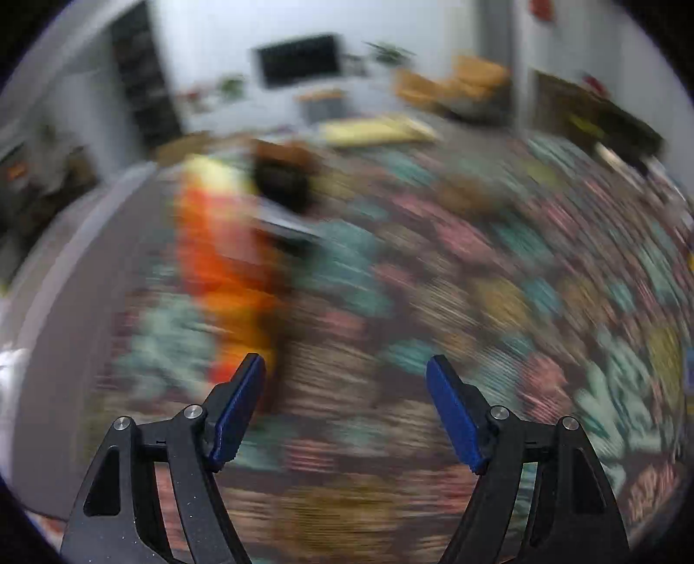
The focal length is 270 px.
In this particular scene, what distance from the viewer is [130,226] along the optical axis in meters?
0.337

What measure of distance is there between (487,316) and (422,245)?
0.301 ft

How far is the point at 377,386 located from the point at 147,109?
12.419 feet

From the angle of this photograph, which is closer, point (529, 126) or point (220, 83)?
point (529, 126)

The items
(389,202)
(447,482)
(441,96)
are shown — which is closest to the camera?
(447,482)

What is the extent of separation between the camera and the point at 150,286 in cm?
25.8

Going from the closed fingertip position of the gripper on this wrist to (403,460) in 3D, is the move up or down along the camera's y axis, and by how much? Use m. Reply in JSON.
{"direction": "down", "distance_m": 0.065}

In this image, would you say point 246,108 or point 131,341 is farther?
point 246,108

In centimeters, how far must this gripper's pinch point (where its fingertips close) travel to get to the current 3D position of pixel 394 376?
5.5

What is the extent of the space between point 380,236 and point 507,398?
0.599 feet

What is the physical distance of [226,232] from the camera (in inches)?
6.40

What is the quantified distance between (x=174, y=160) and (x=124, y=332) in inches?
118.21

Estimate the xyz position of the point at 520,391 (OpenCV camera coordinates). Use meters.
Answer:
(0.119, 0.070, 0.143)

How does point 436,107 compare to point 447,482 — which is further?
point 436,107

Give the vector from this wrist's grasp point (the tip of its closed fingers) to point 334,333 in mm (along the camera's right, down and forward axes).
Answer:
(-8, -2, 65)

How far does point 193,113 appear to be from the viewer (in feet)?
7.354

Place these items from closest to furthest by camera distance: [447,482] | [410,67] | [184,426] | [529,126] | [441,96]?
[184,426]
[447,482]
[441,96]
[529,126]
[410,67]

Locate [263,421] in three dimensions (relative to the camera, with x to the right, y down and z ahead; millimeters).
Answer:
(-53, 89, 156)

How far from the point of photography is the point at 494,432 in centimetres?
6.3

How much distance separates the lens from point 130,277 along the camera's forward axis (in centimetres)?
27.6

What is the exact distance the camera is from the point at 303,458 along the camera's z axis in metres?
0.138

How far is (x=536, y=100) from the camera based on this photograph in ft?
4.791

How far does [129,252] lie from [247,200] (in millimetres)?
286

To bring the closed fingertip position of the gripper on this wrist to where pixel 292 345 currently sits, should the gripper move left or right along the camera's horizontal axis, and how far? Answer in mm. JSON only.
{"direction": "left", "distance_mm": 39}

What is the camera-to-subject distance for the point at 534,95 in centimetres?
145.1

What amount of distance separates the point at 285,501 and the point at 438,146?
501mm

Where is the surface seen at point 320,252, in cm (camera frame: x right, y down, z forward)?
(-2.2, -3.2, 25.4)
